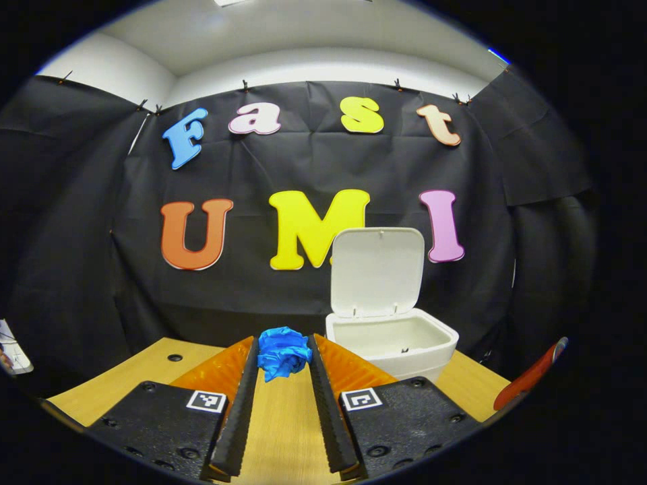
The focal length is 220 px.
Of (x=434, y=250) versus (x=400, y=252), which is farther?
(x=434, y=250)

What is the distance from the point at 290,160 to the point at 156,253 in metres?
0.597

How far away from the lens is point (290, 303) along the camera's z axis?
2.015 ft

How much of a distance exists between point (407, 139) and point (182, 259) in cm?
98.3

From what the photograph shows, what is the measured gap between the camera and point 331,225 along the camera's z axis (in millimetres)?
672

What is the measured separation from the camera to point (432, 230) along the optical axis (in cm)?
68.5

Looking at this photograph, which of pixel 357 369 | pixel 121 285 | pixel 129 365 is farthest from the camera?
pixel 121 285

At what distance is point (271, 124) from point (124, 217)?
704mm

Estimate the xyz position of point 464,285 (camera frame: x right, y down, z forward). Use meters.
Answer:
(0.551, 0.177, 0.689)

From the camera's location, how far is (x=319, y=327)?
23.86 inches

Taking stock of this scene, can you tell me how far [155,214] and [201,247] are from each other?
238mm

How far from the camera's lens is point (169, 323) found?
1.820 ft

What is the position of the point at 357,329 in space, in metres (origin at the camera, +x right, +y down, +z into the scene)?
(0.070, 0.185, 0.375)

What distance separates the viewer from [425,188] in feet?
2.332

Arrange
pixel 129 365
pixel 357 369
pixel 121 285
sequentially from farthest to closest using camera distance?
1. pixel 121 285
2. pixel 129 365
3. pixel 357 369

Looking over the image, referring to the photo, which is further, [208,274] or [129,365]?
[208,274]

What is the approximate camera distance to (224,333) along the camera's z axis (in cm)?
58.3

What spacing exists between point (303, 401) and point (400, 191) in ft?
2.481

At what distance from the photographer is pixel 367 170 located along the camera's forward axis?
724 millimetres

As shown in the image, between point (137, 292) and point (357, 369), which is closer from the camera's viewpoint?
point (357, 369)

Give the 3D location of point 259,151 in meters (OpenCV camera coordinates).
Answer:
(-0.212, -0.367, 0.675)

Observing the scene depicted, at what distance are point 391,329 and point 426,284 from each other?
39.0 cm

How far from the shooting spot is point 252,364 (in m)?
0.096
